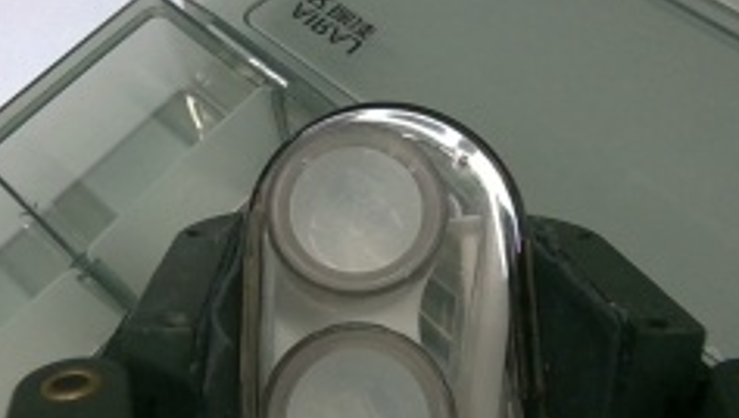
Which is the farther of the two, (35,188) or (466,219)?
(35,188)

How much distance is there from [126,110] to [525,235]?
147 millimetres

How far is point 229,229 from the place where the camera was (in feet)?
0.300

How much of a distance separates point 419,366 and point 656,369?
0.027 meters

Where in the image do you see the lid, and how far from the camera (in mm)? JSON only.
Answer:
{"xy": [634, 120], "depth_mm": 210}

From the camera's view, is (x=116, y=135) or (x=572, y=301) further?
(x=116, y=135)

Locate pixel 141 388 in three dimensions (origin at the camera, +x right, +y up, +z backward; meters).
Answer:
(-0.023, -0.018, -0.067)

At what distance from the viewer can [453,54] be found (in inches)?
8.53

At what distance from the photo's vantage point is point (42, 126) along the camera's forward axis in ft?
0.570

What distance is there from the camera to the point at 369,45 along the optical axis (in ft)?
0.695

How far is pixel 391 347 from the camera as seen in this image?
85 millimetres

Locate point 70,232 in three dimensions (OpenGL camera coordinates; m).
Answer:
(-0.089, -0.007, -0.196)

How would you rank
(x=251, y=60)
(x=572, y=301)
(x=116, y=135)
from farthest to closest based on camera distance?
(x=116, y=135) → (x=251, y=60) → (x=572, y=301)

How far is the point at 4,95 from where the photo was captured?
218 millimetres

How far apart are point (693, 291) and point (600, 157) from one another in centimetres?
4.5

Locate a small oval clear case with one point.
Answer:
[385,329]

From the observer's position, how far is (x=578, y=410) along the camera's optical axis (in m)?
0.080

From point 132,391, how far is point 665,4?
218 millimetres

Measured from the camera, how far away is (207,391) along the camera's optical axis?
69mm
